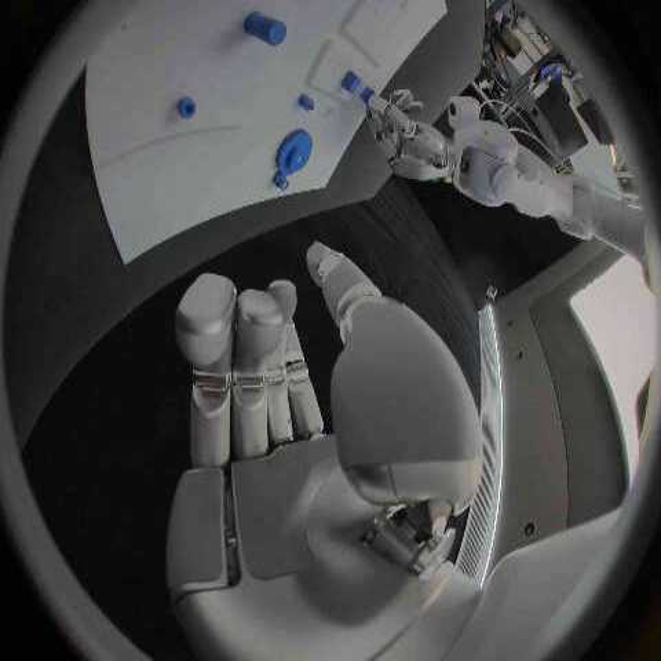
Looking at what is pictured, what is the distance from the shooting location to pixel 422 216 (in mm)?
2028

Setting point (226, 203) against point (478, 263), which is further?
point (478, 263)

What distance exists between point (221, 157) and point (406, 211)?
2.117 meters

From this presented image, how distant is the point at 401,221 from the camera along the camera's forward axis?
157.7 centimetres

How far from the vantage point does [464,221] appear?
6.245 feet

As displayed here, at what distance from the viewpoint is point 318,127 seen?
21.2cm

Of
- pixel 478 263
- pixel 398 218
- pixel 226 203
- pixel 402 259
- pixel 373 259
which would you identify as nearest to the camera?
pixel 226 203

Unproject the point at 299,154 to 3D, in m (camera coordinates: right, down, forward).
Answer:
(-0.036, -0.196, 0.213)

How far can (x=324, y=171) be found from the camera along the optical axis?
0.321m

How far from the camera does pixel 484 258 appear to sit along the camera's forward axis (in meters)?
1.867

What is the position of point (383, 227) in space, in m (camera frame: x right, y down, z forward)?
(0.460, -0.652, 1.341)

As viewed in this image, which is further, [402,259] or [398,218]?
[398,218]

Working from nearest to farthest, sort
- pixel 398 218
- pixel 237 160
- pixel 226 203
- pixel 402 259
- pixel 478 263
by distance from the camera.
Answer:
pixel 237 160 → pixel 226 203 → pixel 402 259 → pixel 398 218 → pixel 478 263

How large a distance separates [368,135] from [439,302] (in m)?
1.477

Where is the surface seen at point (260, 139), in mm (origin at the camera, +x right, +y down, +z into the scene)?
(-78, -184, 169)

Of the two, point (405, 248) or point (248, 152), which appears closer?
point (248, 152)

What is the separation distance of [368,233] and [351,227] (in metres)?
0.150

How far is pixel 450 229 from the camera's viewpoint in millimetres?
2084

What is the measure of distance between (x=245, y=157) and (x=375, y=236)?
120.8 centimetres

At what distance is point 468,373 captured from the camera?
4.480 feet

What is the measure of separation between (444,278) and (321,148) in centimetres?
193.1

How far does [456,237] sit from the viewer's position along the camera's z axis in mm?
2065

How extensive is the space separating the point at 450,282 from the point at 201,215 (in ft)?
7.464
